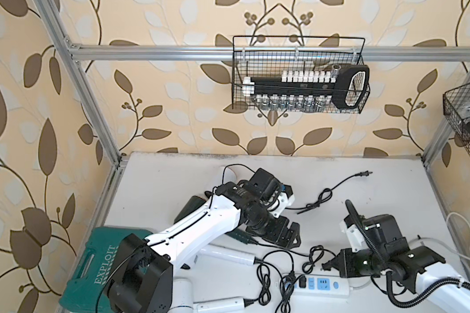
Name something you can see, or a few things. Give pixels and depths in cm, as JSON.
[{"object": "socket set rail black", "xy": [346, 85], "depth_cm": 84.9}, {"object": "white hair dryer", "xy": [326, 195], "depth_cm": 111.0}]
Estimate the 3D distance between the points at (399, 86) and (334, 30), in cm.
28.9
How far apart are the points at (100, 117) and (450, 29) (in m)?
1.106
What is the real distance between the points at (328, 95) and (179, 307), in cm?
67.4
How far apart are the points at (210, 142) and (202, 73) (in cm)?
27.2
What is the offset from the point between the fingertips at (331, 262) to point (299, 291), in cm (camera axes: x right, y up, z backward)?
-8.1, -8.4, -2.8
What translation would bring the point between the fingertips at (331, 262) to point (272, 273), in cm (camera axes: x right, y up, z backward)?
-14.9, -5.2, -8.6
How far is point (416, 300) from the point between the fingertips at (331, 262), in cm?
31.9
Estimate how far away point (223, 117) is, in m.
1.131
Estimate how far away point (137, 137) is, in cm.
120.8
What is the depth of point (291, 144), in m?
1.220
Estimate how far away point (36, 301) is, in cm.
84.4
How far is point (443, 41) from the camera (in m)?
0.923
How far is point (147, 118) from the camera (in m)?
1.130
